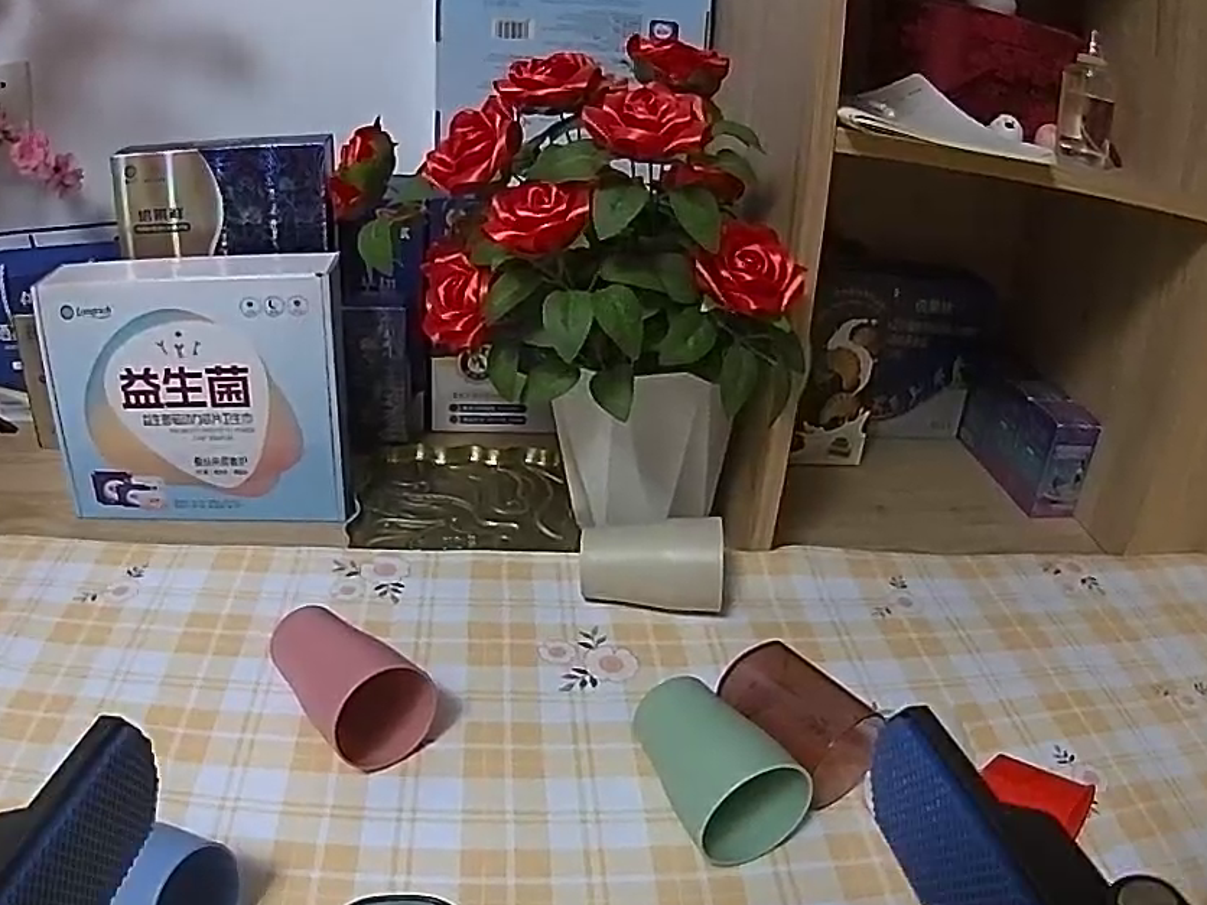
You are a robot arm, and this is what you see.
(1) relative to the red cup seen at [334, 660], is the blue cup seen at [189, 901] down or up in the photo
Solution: down
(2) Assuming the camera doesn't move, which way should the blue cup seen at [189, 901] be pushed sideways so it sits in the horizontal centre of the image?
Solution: right
